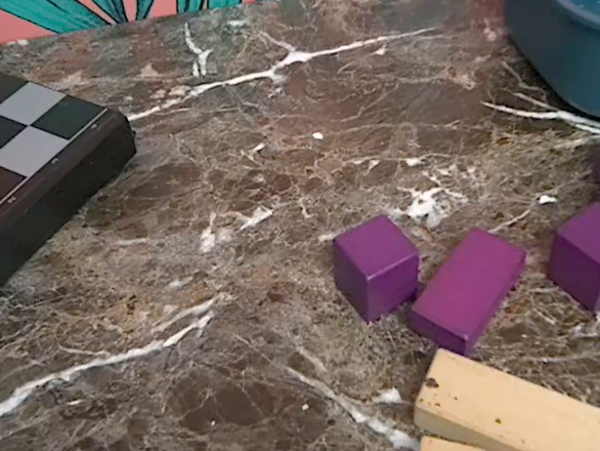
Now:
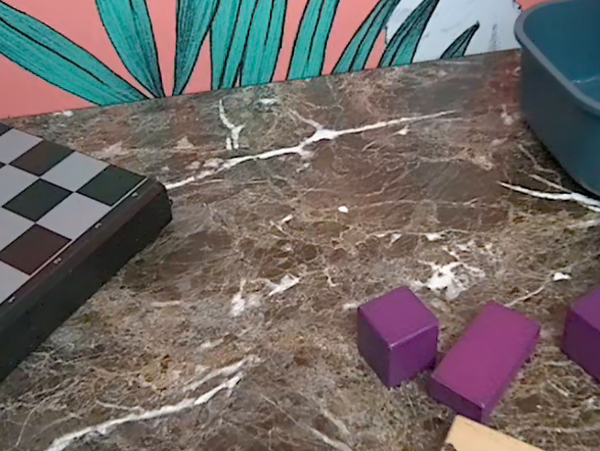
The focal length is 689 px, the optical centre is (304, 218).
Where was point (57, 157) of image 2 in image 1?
[10, 89]
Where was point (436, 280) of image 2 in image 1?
[416, 207]
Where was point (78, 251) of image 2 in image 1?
[33, 189]
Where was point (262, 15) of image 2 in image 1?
out of view
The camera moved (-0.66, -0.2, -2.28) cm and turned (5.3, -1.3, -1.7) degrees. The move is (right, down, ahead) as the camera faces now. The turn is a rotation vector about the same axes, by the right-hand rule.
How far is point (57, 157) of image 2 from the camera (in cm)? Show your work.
Same point in image 1: (10, 89)
Lens distortion: small, but non-square pixels can throw off triangulation
Depth by eye ≈ 45.6 cm
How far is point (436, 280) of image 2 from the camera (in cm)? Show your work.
Same point in image 1: (416, 207)
Lens distortion: small
Without the rotation = (416, 207) rotated by (-5.3, 1.3, 1.7) degrees = (432, 275)
Parallax in y = 275 - 280 = -5 px, too small to triangulate
Depth by eye ≈ 38.9 cm
